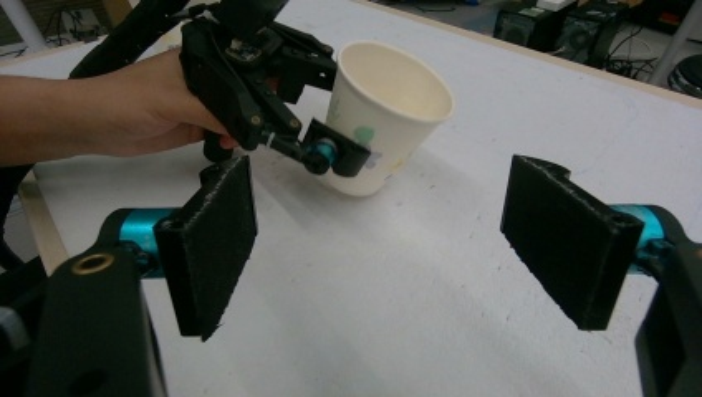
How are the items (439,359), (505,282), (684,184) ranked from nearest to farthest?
(439,359) → (505,282) → (684,184)

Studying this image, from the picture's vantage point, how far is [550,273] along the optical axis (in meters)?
0.090

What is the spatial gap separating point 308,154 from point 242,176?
10.3cm

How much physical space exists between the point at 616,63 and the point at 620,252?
214.6 cm

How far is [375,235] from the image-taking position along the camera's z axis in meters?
0.243

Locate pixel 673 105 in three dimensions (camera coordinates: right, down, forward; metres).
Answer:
(0.321, -0.093, 0.357)

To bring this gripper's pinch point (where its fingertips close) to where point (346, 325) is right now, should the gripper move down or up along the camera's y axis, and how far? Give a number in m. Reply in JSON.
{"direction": "down", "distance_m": 0.063}

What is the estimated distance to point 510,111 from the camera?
352 mm

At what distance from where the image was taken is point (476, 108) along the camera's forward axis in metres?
0.358

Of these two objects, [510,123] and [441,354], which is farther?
[510,123]

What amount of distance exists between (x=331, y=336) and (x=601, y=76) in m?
0.419

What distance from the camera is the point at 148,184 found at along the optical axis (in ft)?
0.934

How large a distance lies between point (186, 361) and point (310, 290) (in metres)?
0.074

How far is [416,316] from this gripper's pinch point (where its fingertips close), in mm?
110

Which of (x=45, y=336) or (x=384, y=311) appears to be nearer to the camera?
(x=45, y=336)

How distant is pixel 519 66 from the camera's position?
1.389 feet

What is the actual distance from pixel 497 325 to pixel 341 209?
0.125 m

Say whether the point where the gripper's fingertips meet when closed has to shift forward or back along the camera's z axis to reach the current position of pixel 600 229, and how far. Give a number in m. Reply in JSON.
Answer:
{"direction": "back", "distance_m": 0.039}

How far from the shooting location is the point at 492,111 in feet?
1.157

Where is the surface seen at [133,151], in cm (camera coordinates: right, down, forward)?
(-15.8, -3.4, 26.0)

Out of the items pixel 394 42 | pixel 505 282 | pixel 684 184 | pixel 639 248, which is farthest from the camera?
pixel 394 42

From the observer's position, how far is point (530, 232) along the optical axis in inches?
3.85

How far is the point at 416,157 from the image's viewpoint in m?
0.302

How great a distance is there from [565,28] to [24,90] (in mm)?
1824

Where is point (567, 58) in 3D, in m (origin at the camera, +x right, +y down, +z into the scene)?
(0.949, -0.612, 1.567)

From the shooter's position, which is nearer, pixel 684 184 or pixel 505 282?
pixel 505 282

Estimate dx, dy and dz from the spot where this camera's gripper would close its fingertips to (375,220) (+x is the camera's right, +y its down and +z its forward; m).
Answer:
(0.008, 0.009, 0.139)
